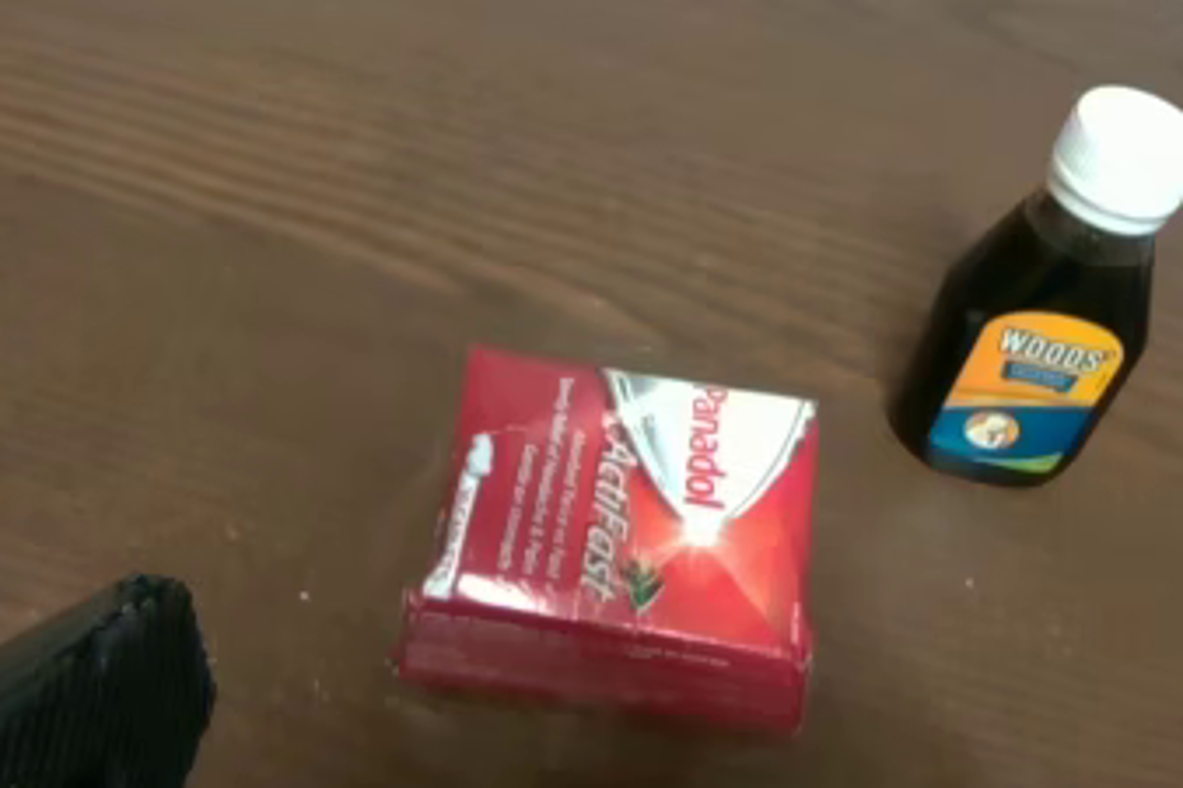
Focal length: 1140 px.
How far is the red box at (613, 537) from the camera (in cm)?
24.1
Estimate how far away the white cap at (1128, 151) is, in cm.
25.8
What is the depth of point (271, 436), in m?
0.282
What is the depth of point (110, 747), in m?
0.082
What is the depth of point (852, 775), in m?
0.244
